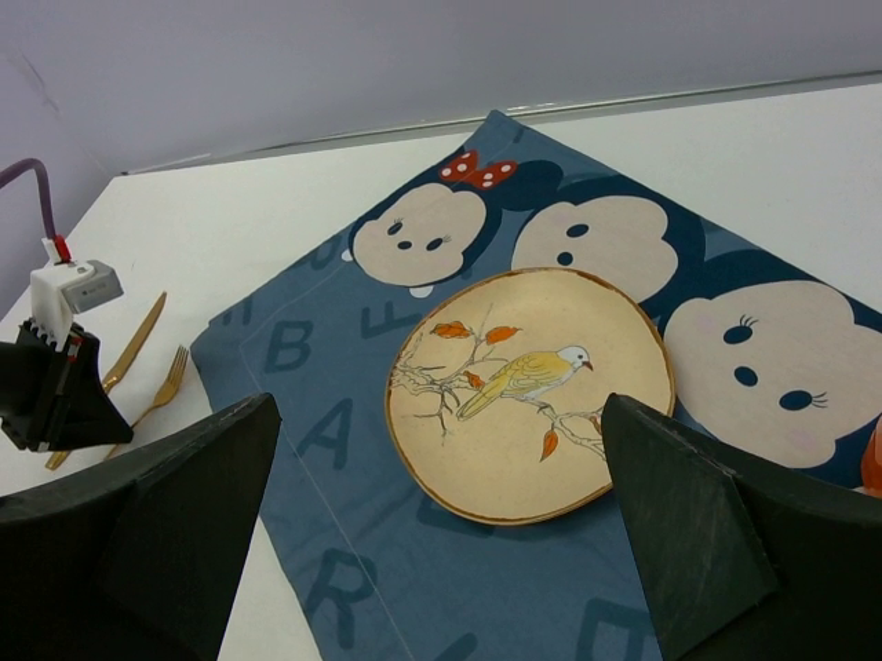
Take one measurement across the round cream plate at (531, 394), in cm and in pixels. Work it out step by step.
True size ≈ 19.4 cm
Edges: (428, 492), (625, 295)
Size in the image = sqrt((625 - 428)^2 + (492 - 295)^2) = 279 px
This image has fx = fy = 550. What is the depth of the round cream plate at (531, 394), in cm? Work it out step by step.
Depth = focal length * true size / size in the image = 550 * 19.4 / 279 = 38.2 cm
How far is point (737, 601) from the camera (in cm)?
8.0
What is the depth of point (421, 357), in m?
0.429
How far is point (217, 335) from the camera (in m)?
0.552
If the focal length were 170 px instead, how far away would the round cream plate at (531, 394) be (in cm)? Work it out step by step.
Depth = focal length * true size / size in the image = 170 * 19.4 / 279 = 11.8 cm
